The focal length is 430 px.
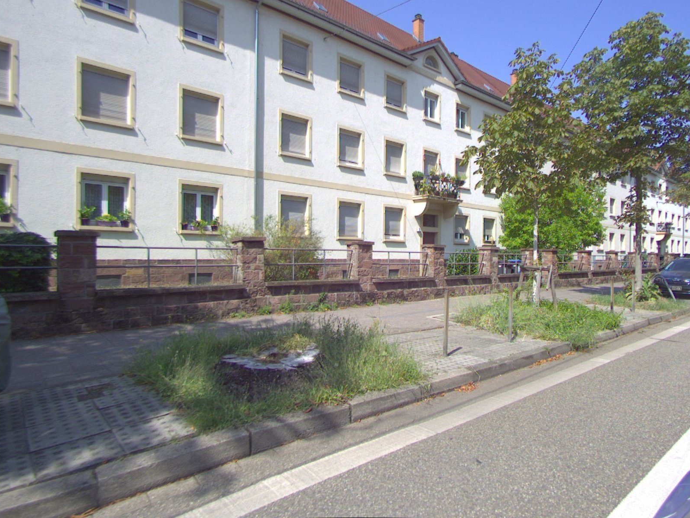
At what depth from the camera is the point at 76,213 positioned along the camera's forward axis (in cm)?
1217

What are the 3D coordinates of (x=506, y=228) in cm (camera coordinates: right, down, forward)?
(939, -171, 2445)

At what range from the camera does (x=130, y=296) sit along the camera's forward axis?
7542 millimetres

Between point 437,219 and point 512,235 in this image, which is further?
point 512,235

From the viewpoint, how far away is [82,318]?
7.06m

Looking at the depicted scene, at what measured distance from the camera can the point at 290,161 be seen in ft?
53.9

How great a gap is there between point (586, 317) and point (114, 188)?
512 inches

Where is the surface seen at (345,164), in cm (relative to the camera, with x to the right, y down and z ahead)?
(4, -384, 1809)

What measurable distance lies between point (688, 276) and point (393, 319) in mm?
13530

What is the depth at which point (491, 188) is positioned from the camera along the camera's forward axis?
9.44 m

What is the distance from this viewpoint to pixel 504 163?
824cm

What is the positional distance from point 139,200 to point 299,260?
20.7ft

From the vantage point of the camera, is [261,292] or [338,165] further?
[338,165]

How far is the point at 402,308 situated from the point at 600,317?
4006mm

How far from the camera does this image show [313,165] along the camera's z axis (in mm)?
17066

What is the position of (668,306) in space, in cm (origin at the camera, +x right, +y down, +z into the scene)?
(865, 122, 1113)

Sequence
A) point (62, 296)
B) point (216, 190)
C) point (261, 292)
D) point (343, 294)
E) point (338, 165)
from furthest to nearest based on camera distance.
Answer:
point (338, 165), point (216, 190), point (343, 294), point (261, 292), point (62, 296)

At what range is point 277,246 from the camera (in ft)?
32.0

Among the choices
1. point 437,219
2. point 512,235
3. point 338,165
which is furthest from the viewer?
point 512,235

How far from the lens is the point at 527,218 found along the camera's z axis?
23.6 metres

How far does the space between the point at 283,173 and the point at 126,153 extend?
209 inches

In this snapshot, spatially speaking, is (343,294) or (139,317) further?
(343,294)

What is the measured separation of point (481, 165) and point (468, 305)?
9.27ft
